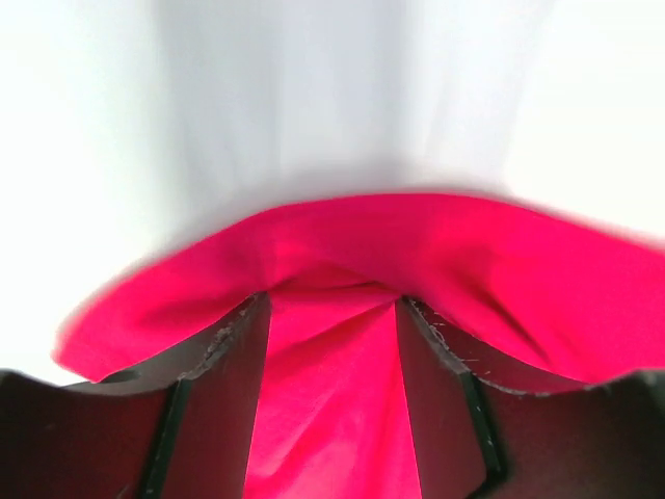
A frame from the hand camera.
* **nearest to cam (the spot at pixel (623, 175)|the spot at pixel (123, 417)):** The spot at pixel (123, 417).
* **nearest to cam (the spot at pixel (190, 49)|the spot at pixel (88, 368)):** The spot at pixel (190, 49).
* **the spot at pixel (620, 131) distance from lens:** 0.11 metres.
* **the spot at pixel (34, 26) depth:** 0.11 metres.
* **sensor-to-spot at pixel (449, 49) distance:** 0.11 metres.
